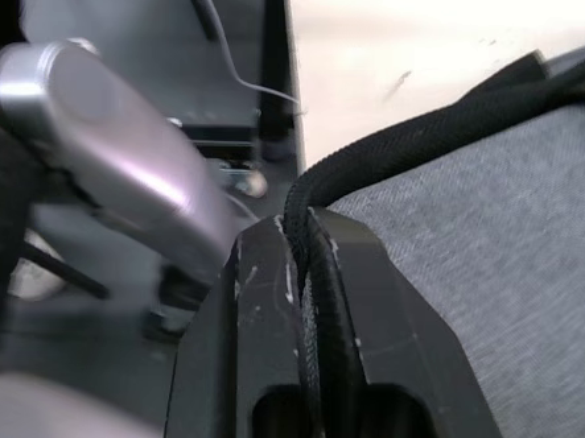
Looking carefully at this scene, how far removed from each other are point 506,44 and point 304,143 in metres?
0.104

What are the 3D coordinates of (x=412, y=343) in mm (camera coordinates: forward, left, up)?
(64, -14, -15)

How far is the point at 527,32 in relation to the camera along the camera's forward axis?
0.759 ft

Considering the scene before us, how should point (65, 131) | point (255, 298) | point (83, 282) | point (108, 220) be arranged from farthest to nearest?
point (83, 282) > point (108, 220) > point (65, 131) > point (255, 298)

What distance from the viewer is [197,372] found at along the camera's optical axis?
0.062m

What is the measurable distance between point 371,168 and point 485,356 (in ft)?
0.135

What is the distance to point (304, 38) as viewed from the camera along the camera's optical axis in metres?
0.219

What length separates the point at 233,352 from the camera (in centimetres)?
6.4

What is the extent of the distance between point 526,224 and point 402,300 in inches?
2.24

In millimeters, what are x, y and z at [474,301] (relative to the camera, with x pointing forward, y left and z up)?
(103, -34, -15)

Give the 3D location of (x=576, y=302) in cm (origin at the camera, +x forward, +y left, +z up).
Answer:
(10.6, -5.5, -1.6)

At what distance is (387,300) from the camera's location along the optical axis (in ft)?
0.225

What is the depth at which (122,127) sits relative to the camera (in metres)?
0.386

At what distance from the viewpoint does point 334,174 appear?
0.343 feet

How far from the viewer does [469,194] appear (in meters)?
0.113

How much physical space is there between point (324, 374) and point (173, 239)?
0.426m

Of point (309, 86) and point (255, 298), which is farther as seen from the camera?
point (309, 86)

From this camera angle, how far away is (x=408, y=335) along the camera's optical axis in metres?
0.065

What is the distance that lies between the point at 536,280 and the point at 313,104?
11.7 centimetres

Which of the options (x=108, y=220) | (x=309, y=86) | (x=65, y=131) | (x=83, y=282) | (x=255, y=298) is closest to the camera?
(x=255, y=298)

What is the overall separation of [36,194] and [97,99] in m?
0.082

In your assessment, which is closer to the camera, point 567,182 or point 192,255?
point 567,182

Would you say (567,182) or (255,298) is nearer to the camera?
(255,298)
